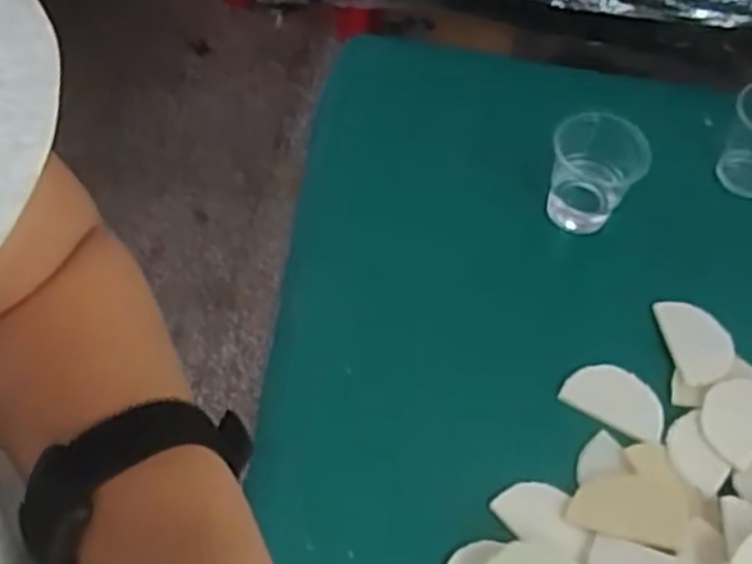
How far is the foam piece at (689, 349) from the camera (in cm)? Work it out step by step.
Endpoints: (669, 301), (706, 385)
Actual size ~ 6.4 cm
Size in the image = sqrt((706 - 669)**2 + (385 - 301)**2) = 92 px
Focal length ~ 860 px
Depth = focal length * actual size / size in the image = 860 * 6.4 / 92 = 59.8 cm
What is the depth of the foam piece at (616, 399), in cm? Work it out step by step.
Endpoints: (566, 378), (664, 427)
Actual size ~ 7.3 cm
Size in the image = sqrt((664 - 566)**2 + (427 - 378)**2) = 110 px
Depth = focal length * actual size / size in the image = 860 * 7.3 / 110 = 57.1 cm
